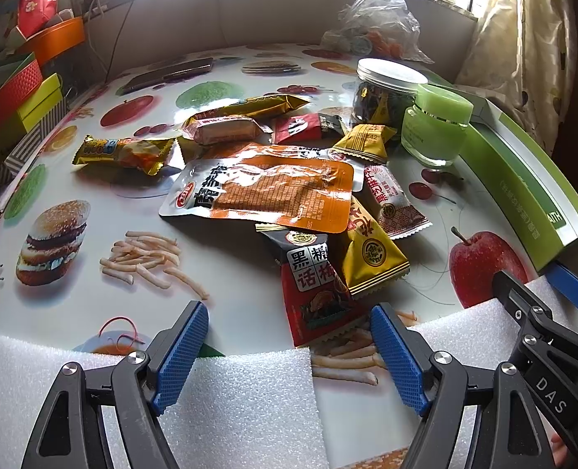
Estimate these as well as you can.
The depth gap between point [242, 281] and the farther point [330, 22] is 0.328 metres.
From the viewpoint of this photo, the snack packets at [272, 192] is 0.141 metres away.
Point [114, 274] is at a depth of 0.129 metres.
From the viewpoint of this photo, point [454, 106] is 0.146 metres away.
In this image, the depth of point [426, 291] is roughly 0.127 metres.
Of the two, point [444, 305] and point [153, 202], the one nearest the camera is point [444, 305].
